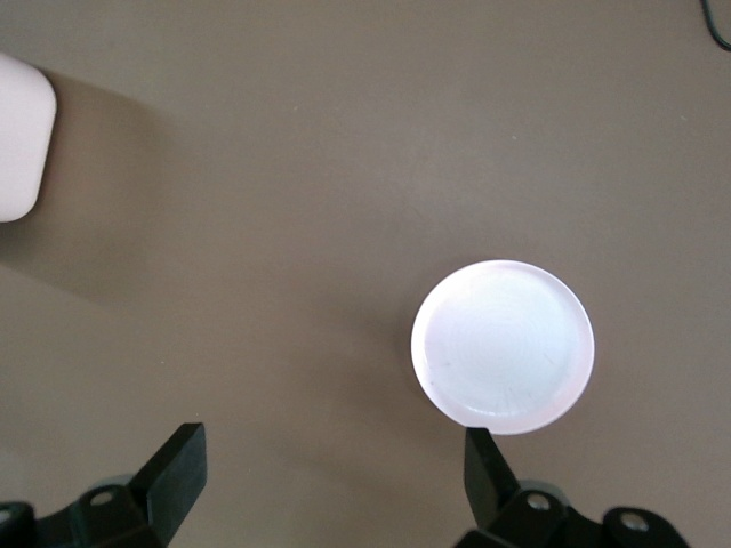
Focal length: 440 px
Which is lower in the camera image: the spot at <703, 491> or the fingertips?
the spot at <703, 491>
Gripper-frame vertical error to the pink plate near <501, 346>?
down: 0.052 meters
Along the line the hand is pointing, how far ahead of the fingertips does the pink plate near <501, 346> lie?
about 0.305 meters
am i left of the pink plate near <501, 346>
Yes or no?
yes
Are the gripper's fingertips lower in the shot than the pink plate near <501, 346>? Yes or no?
yes
